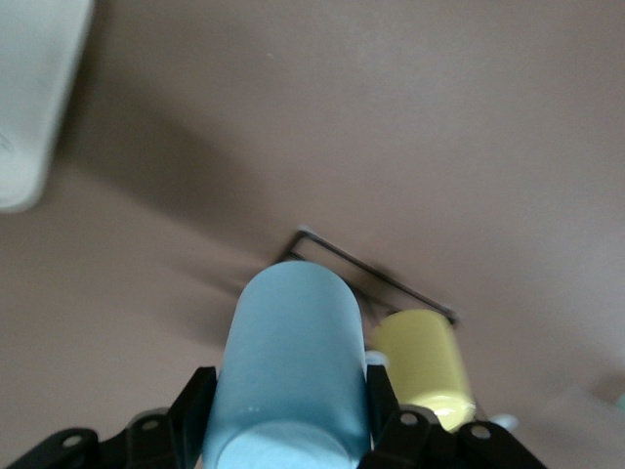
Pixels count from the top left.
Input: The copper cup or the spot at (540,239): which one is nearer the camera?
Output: I can't find the copper cup in this picture.
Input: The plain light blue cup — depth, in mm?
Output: Its depth is about 130 millimeters.
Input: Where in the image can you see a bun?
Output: No bun in view, so I can't say.
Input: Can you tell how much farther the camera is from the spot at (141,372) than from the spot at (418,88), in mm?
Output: The spot at (141,372) is 117 millimeters farther back.
